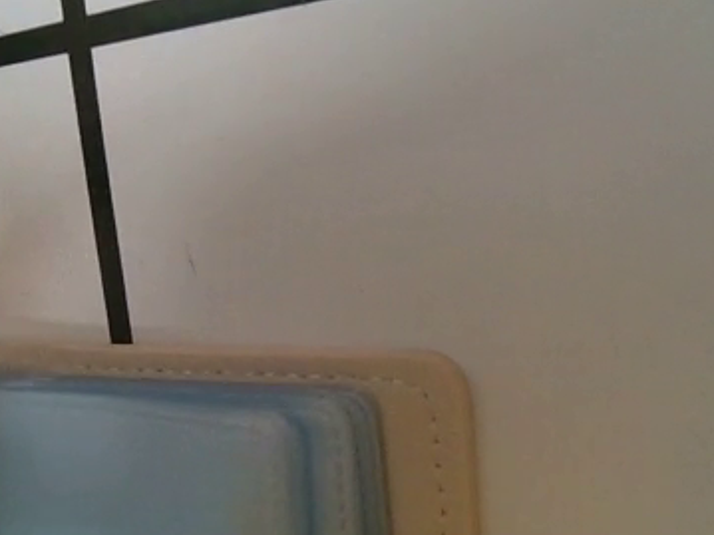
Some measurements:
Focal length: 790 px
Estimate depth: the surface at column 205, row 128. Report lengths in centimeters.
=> 9 cm
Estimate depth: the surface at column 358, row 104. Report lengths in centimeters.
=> 9 cm
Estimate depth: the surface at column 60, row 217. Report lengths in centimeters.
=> 11 cm
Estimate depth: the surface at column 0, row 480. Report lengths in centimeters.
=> 11 cm
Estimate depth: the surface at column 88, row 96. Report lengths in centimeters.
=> 10 cm
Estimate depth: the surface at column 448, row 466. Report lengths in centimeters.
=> 9 cm
